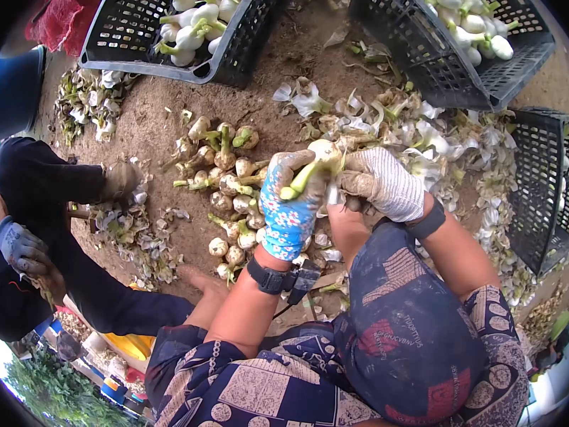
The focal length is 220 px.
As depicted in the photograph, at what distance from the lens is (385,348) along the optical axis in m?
0.152

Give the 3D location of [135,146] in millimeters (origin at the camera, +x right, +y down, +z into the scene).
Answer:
(-425, -191, 496)

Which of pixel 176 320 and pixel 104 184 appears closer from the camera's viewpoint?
pixel 104 184

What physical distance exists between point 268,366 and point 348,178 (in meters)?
0.224

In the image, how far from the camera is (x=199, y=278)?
1.984ft

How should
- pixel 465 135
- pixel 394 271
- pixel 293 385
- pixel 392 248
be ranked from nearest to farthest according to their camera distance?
pixel 293 385
pixel 394 271
pixel 392 248
pixel 465 135

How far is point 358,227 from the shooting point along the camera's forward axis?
1.403ft

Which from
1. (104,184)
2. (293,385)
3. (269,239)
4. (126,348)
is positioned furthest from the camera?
(126,348)

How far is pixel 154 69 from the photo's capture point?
0.208 metres

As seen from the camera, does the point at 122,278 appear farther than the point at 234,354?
Yes

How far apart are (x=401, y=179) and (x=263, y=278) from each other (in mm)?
207

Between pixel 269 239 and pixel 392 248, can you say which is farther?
pixel 269 239

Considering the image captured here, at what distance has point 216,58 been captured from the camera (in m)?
0.206

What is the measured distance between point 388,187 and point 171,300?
802 millimetres

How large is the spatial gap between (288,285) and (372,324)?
0.488ft

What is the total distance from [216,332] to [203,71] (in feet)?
1.166

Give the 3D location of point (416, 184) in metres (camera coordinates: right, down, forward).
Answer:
(0.153, -0.034, 0.219)

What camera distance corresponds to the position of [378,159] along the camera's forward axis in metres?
0.219

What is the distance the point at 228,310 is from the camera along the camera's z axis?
0.936 feet

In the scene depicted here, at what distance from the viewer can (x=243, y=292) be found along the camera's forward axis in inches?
11.16

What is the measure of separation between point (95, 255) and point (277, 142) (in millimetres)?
995

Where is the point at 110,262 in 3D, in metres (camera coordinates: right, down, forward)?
(-0.785, 0.216, 0.739)

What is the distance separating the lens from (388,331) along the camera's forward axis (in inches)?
6.32
